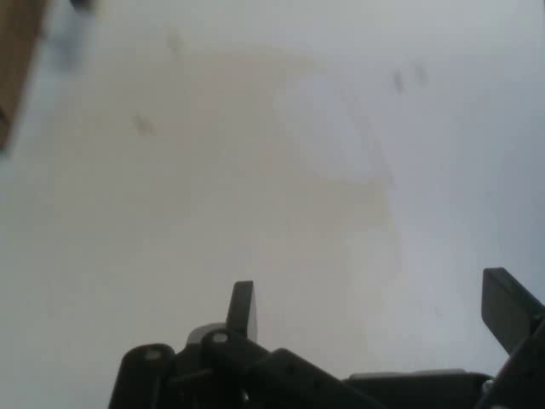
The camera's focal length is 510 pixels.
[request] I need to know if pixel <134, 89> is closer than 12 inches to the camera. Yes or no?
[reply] no
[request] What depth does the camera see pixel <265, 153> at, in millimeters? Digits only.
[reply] 378
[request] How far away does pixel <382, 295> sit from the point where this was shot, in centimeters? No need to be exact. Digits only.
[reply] 35
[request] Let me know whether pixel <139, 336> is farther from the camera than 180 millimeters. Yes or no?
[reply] yes
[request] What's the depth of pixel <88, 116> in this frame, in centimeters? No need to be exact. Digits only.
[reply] 38
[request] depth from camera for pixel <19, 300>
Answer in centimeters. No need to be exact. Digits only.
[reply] 33
